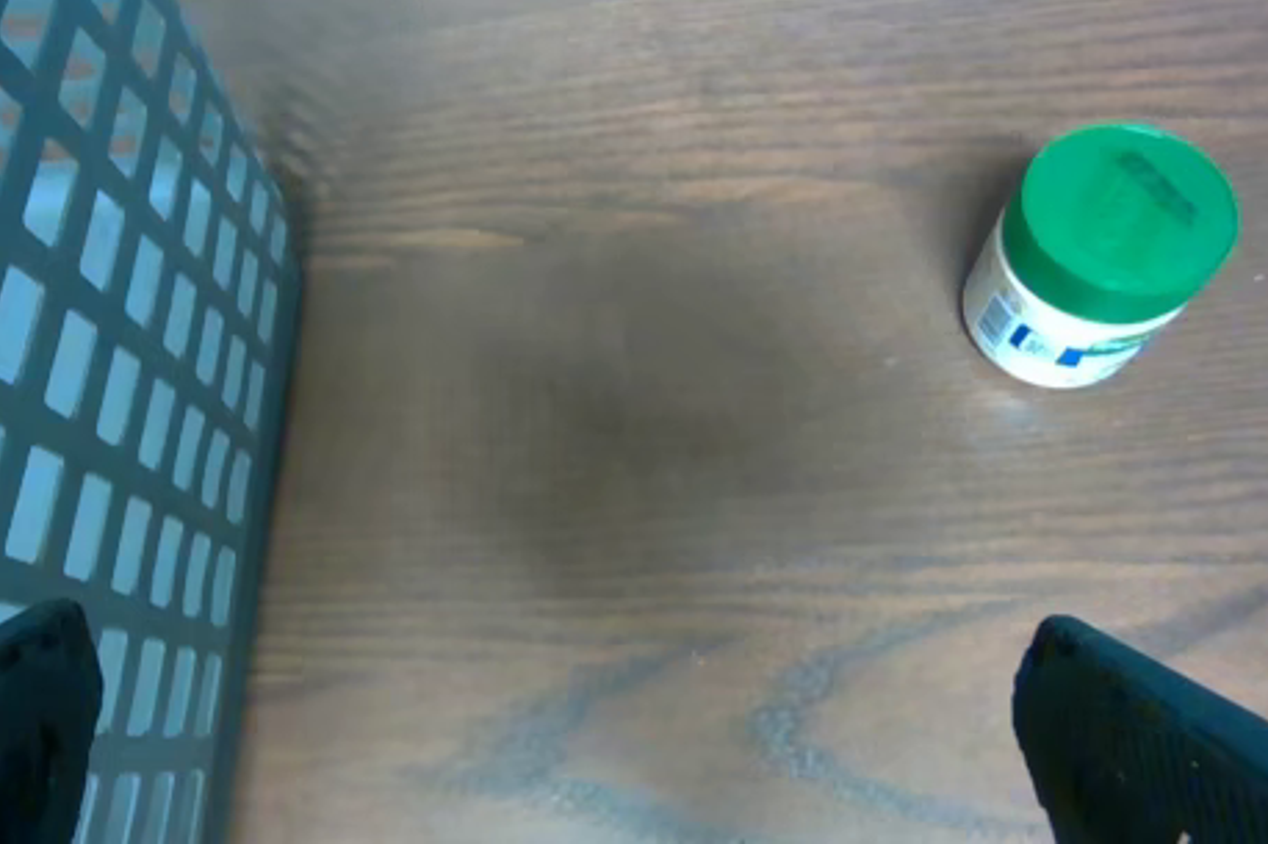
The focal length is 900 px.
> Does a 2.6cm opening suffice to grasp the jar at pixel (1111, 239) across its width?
No.
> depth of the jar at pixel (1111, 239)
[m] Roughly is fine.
0.29m.
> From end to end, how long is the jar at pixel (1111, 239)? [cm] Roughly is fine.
10cm.
